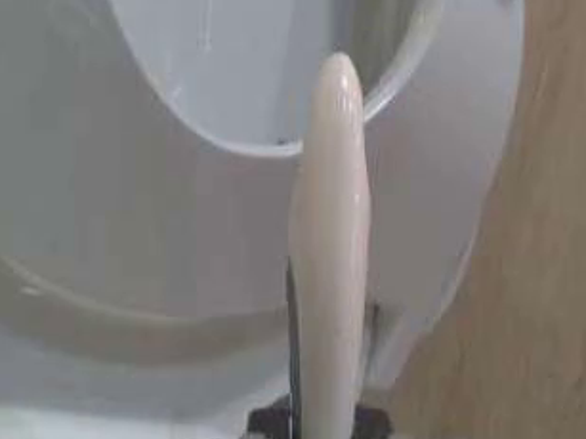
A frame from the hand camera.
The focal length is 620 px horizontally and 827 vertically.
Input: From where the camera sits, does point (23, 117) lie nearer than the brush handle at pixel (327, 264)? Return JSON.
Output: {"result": false}
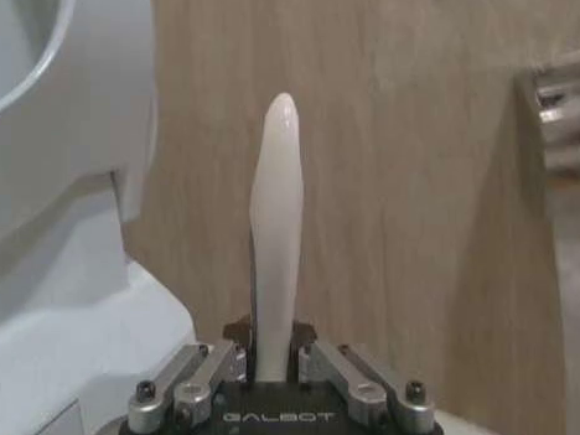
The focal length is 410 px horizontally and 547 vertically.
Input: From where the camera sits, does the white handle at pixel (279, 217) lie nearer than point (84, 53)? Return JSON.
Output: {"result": true}
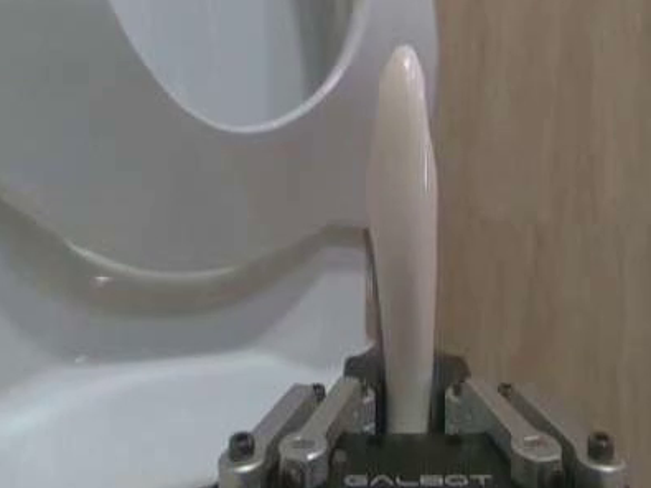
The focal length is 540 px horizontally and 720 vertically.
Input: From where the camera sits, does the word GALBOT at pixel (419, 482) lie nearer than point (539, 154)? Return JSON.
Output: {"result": true}
